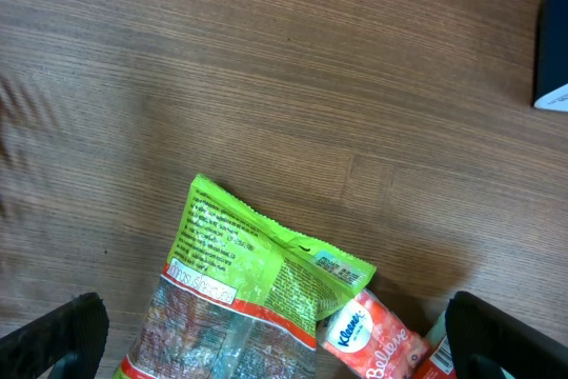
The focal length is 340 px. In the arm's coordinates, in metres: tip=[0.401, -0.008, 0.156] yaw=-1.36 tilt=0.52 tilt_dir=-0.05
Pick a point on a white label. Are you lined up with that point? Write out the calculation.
White label: pixel (197, 280)
Where the gripper would land: (246, 250)
Offset right in the image ≈ -0.031 m
Offset up in the image ≈ -0.020 m
Image right, in the arm's axes = (cos(yaw), sin(yaw)) = (cos(-1.36), sin(-1.36)) = (0.209, -0.978)
Image up, in the arm's axes = (-sin(yaw), cos(yaw)) = (0.978, 0.209)
Move = offset right × image right + offset up × image up = -0.031 × (0.209, -0.978) + (-0.020) × (0.978, 0.209) = (-0.026, 0.026) m
New position = tip + move = (0.401, -0.008) + (-0.026, 0.026) = (0.375, 0.018) m
Distance to move = √((-0.026)² + 0.026²) = 0.037 m
Lined up (within 0.02 m)? 0.037 ≥ 0.02, so no
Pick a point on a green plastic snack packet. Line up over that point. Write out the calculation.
Green plastic snack packet: pixel (258, 279)
Where the gripper would land: (246, 250)
Offset right in the image ≈ 0.008 m
Offset up in the image ≈ -0.018 m
Image right, in the arm's axes = (cos(yaw), sin(yaw)) = (cos(-1.36), sin(-1.36)) = (0.209, -0.978)
Image up, in the arm's axes = (-sin(yaw), cos(yaw)) = (0.978, 0.209)
Move = offset right × image right + offset up × image up = 0.008 × (0.209, -0.978) + (-0.018) × (0.978, 0.209) = (-0.016, -0.012) m
New position = tip + move = (0.401, -0.008) + (-0.016, -0.012) = (0.385, -0.020) m
Distance to move = √((-0.016)² + (-0.012)²) = 0.02000 m
Already lined up (within 0.02 m)? 0.02000 ≥ 0.02, so no
